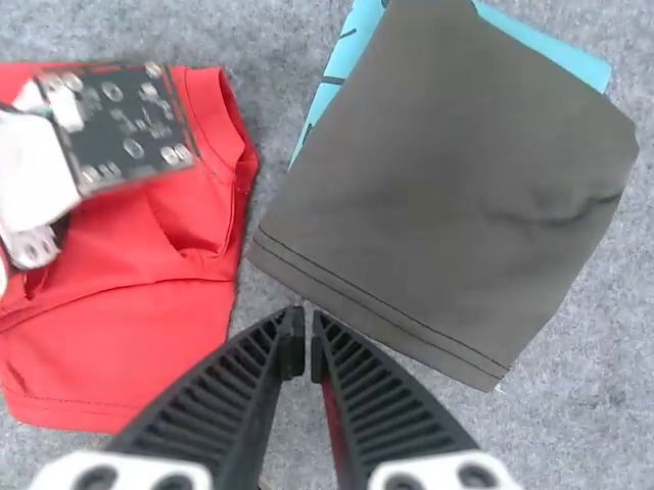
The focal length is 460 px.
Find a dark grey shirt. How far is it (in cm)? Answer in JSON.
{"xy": [449, 193], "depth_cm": 24.1}
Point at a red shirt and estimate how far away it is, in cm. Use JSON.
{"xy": [123, 296], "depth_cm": 26.2}
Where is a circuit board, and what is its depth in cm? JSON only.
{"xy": [112, 124], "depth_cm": 15.1}
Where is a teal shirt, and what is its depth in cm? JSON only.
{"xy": [353, 40], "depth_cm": 24.6}
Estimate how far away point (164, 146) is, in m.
0.157
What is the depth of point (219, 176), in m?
0.242
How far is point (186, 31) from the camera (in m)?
0.273
